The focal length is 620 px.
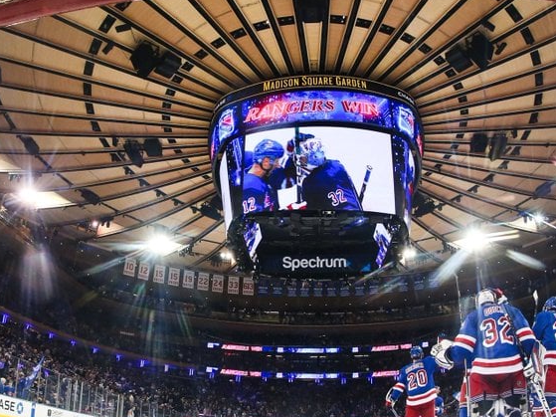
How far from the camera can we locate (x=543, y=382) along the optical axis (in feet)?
27.9

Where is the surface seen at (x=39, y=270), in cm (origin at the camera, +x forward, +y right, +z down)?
(3086, -1172, 304)

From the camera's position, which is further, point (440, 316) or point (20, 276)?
point (440, 316)

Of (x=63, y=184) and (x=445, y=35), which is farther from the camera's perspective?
(x=63, y=184)

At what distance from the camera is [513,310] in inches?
308

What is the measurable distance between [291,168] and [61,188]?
36.5 ft

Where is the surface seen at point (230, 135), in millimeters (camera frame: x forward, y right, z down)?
(13333, -1010, -1537)

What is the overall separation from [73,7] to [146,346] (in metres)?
35.9

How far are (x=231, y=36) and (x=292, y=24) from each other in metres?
1.22

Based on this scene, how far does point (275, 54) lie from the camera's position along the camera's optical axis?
12.9 meters

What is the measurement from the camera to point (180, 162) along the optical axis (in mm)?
17282

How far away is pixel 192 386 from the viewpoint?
130ft

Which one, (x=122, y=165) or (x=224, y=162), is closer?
(x=224, y=162)

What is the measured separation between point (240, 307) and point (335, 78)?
2861cm

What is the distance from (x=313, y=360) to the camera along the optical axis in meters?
42.7

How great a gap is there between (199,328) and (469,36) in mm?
31662

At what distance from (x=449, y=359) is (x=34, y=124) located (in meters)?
12.4

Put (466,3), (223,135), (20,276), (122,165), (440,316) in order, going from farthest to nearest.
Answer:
(440,316) > (20,276) > (122,165) > (223,135) > (466,3)

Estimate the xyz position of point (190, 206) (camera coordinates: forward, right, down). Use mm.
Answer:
(20184, -2816, -57)

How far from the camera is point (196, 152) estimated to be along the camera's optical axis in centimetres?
1643

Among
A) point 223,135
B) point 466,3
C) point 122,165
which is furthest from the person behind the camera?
point 122,165

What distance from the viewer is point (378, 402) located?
3938 centimetres

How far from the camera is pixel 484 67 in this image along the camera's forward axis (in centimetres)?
1231
